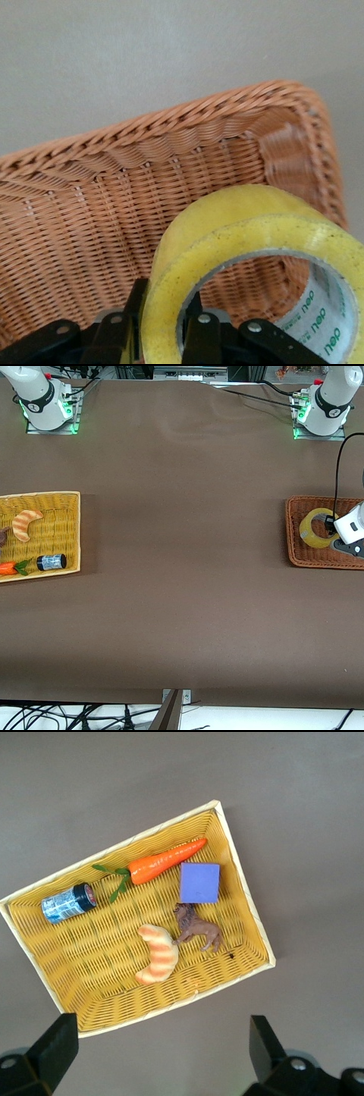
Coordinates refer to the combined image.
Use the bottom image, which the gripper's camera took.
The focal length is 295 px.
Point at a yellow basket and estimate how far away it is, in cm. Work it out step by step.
Position in the image: (32, 951)
Opposite edges: (40, 975), (245, 882)
Size in pixels = √((245 − 40)² + (975 − 882)²) = 225 px
Physical size ≈ 38.1 cm
Depth = focal length × physical size ÷ size in pixels = 295 × 38.1 ÷ 225 = 50.0 cm
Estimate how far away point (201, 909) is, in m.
0.537
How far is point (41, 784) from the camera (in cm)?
49.3
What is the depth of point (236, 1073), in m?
0.616
